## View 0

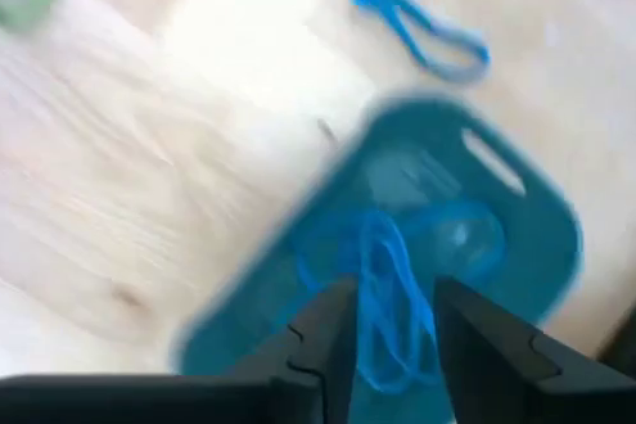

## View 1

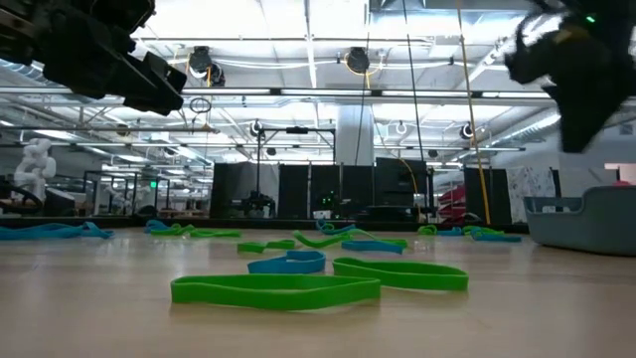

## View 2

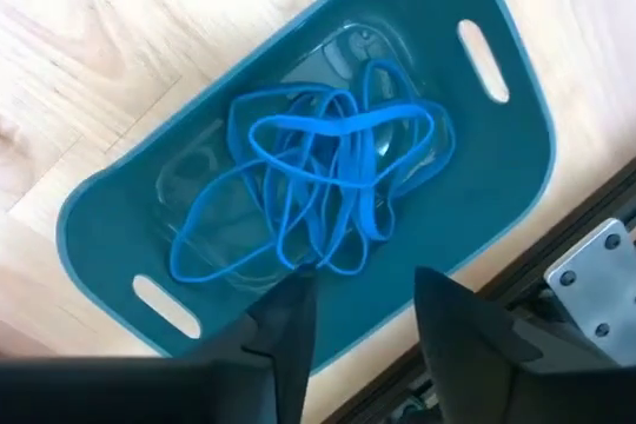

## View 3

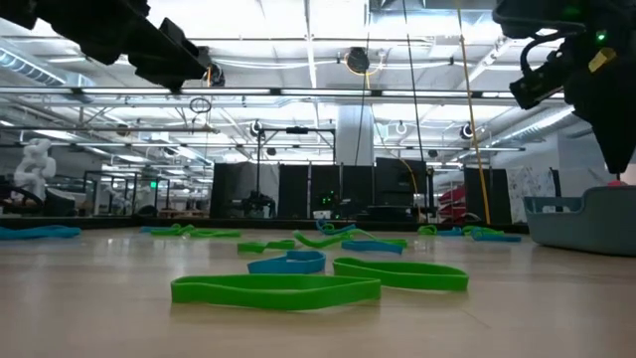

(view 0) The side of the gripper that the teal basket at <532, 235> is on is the right.
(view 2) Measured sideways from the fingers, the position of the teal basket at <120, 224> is 3.5 inches left.
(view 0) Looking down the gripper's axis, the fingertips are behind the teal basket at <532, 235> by 2.9 inches.
